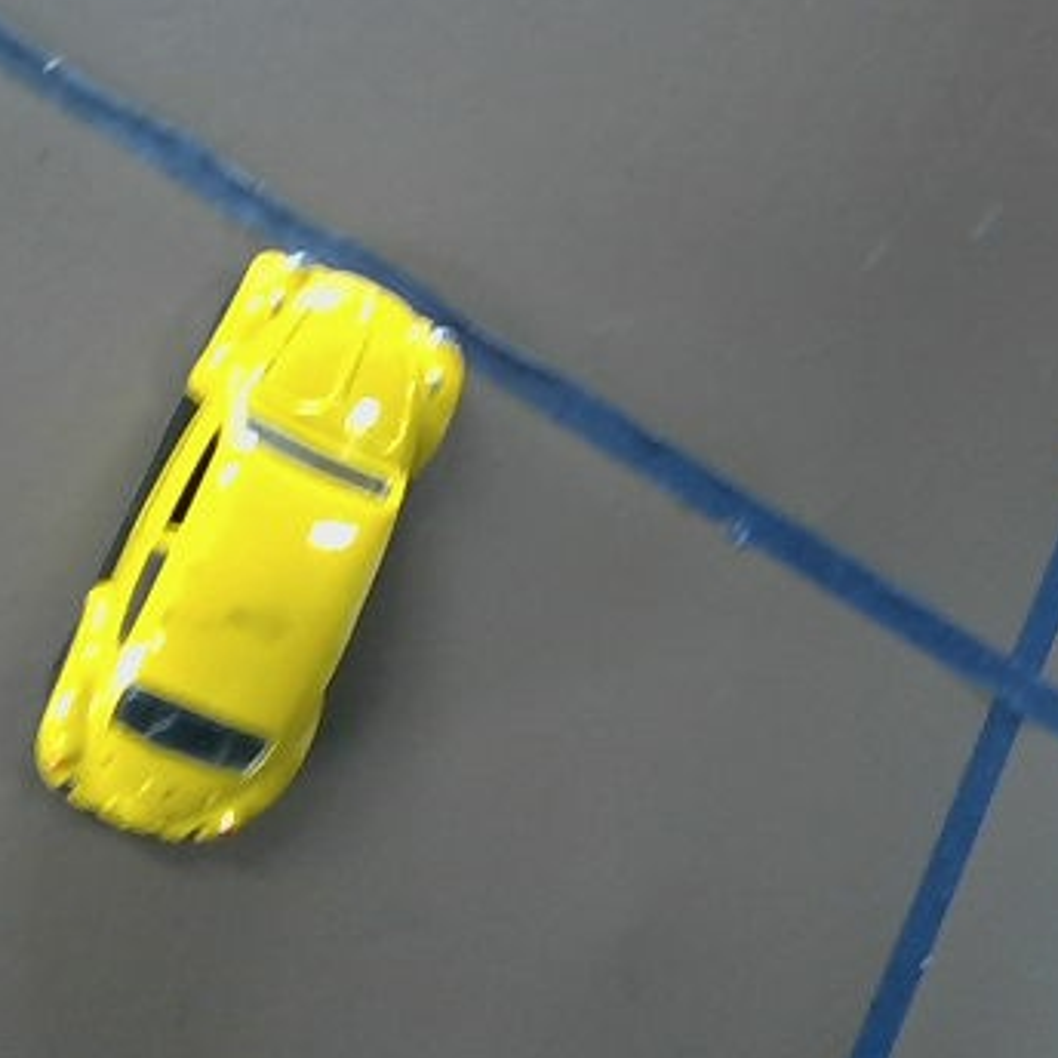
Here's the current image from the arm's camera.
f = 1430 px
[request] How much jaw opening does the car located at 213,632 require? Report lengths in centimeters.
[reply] 4.5 centimeters
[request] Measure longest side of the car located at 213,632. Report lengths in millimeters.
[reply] 108 millimeters
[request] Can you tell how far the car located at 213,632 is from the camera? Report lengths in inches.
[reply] 9.9 inches
